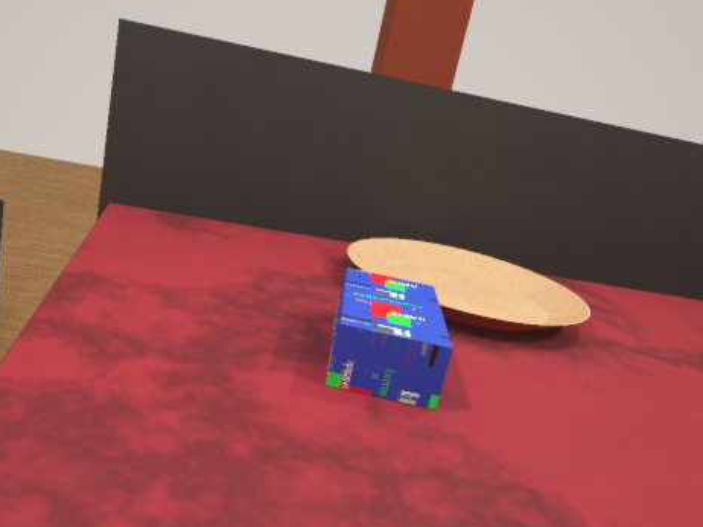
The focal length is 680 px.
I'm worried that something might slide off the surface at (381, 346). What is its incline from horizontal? 90 deg
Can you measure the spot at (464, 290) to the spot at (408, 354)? 28.8 centimeters
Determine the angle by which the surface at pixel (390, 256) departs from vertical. 62 deg
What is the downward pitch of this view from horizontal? 15 deg
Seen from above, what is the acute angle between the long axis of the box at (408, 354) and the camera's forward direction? 2 deg
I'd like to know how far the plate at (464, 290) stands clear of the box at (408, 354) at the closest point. 2.6 centimeters
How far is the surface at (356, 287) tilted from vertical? 90 deg
